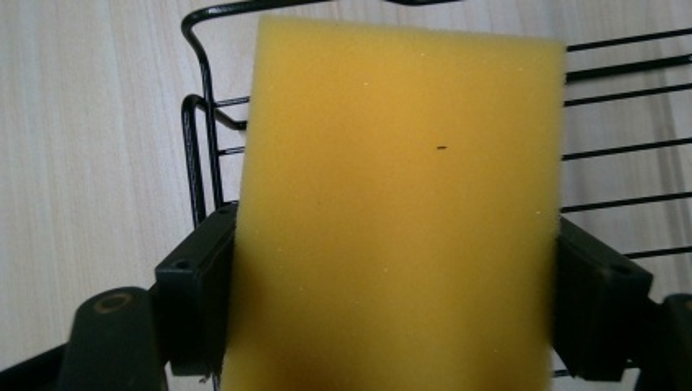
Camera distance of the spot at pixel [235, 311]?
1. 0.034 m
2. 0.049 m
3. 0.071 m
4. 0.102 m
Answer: 3
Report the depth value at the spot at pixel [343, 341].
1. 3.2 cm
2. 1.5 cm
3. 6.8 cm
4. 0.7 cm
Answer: 3
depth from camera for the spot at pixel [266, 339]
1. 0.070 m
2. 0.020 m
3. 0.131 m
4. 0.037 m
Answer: 1
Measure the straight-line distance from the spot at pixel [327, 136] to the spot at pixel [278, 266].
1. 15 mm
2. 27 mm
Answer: 2
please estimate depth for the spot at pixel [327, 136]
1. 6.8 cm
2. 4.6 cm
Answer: 1
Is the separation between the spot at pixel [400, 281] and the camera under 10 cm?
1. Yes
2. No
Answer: 1
